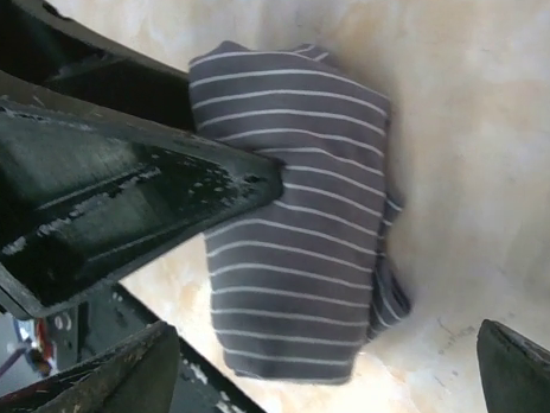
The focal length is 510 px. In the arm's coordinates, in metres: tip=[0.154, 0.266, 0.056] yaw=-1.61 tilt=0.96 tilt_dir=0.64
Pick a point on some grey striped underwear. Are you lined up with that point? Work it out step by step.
Grey striped underwear: at (309, 298)
Where the gripper would land, going straight down: (413, 303)
Offset right in the image ≈ -0.010 m
Offset up in the image ≈ 0.008 m
Image right, in the arm's axes = (cos(yaw), sin(yaw)) = (cos(-1.61), sin(-1.61)) = (-0.039, -0.999)
Image up, in the arm's axes = (-sin(yaw), cos(yaw)) = (0.999, -0.039)
Move = offset right × image right + offset up × image up = -0.010 × (-0.039, -0.999) + 0.008 × (0.999, -0.039) = (0.008, 0.010) m
Goal = tip + move = (0.154, 0.266) + (0.008, 0.010) = (0.162, 0.276) m
Distance to move = √(0.008² + 0.010²) = 0.013 m
Lined up (within 0.02 m)? 0.013 < 0.02, so yes
